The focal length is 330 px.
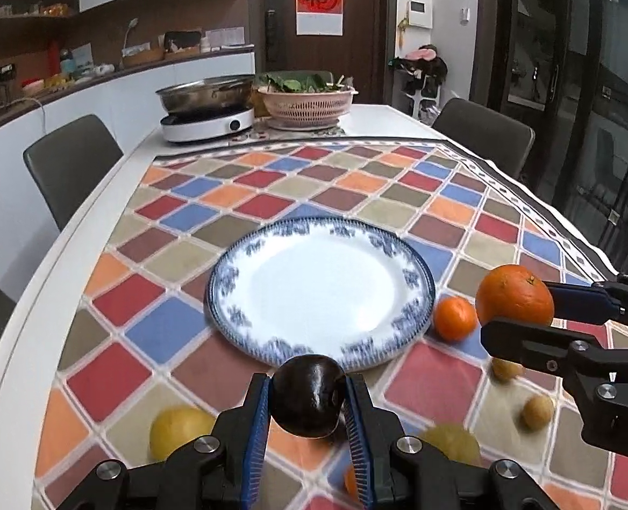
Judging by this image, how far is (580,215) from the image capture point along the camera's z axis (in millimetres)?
1145

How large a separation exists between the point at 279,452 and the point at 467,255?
1.012 feet

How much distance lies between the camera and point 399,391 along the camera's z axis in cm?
22.7

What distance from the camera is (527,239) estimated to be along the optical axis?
414mm

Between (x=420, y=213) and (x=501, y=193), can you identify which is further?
(x=501, y=193)

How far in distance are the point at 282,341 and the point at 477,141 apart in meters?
0.80

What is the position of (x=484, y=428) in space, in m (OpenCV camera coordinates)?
(0.129, 0.123, 0.196)

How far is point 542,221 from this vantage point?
1.529ft

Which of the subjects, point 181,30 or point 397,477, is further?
point 181,30

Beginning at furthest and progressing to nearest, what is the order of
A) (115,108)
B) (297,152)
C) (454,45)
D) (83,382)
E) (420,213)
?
(454,45)
(115,108)
(297,152)
(420,213)
(83,382)

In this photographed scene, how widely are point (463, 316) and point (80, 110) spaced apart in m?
1.72

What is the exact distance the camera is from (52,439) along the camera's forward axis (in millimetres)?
172

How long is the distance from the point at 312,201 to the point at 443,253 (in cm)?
19.9

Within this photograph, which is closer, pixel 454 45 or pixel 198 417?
pixel 198 417

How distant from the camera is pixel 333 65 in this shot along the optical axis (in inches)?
84.61

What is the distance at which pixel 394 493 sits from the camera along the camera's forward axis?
5.8cm

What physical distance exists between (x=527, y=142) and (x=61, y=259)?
0.95 m

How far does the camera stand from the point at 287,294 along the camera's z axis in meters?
0.31

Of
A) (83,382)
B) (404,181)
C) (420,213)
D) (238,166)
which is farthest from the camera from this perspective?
(238,166)

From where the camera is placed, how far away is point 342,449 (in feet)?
0.62

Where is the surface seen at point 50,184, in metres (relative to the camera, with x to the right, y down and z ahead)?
(-0.623, -0.197, 0.596)

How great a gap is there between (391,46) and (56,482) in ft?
8.45

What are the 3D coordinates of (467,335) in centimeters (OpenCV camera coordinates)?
(13.0, 6.4, 25.1)
